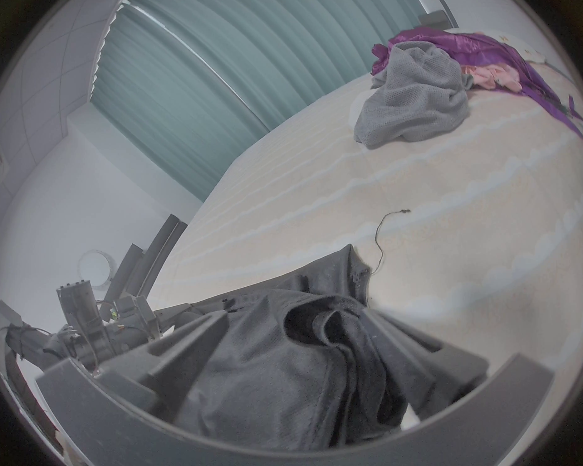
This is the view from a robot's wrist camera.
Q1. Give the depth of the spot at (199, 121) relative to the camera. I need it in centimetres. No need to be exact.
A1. Around 133 cm

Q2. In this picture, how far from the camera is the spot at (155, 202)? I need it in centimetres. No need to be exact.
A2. Around 183 cm

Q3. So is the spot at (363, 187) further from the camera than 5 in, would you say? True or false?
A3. True

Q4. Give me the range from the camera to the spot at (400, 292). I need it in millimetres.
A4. Around 101 mm

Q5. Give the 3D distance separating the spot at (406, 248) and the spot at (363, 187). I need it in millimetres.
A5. Around 95 mm

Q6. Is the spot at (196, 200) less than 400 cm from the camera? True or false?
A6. True

